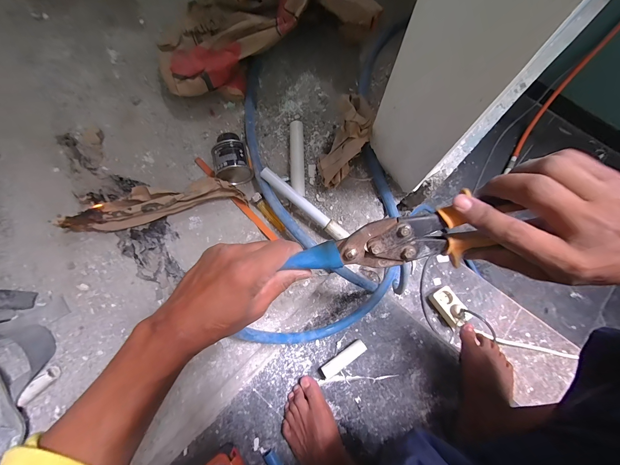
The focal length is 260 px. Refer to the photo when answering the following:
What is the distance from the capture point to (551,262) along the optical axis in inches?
7.73

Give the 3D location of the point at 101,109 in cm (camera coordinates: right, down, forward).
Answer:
(-42.4, -25.0, 53.2)

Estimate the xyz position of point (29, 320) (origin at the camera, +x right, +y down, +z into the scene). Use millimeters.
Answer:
(-448, 141, 418)

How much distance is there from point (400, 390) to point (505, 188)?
19.30 inches

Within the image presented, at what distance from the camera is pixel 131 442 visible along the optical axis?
199 mm

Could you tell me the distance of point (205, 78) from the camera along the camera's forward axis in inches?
18.90

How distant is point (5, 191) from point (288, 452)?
71.7 centimetres

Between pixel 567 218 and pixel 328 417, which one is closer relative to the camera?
pixel 567 218

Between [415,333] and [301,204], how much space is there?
1.245 ft

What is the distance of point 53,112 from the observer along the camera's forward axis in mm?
534

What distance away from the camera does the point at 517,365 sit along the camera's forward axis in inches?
29.24

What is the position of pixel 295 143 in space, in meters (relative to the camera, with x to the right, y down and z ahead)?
(-0.028, -0.167, 0.492)

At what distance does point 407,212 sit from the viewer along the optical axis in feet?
2.00

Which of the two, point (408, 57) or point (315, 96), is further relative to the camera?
point (315, 96)

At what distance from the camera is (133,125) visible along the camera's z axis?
1.719 feet

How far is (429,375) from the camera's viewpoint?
546 mm

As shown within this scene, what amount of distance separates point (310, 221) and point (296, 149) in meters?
0.14

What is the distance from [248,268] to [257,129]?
37.9cm

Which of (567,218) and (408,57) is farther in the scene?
(408,57)

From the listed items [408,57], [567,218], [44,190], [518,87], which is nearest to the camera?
[567,218]

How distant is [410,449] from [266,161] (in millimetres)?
483

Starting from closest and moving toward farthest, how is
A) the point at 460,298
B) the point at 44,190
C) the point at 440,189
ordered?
the point at 44,190
the point at 460,298
the point at 440,189

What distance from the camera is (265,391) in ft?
1.75
